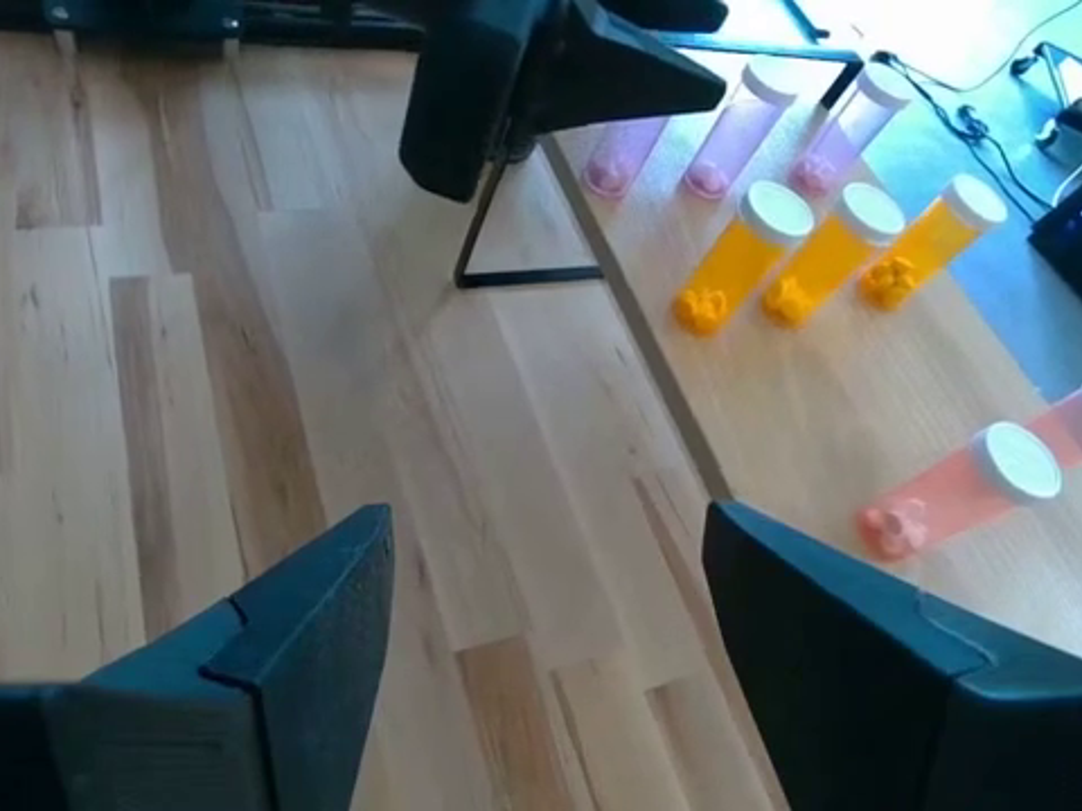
Q: Looking at this picture, how long is the pink bottle located at x=1001, y=474 (inches)?
A: I make the pink bottle located at x=1001, y=474 about 2.6 inches.
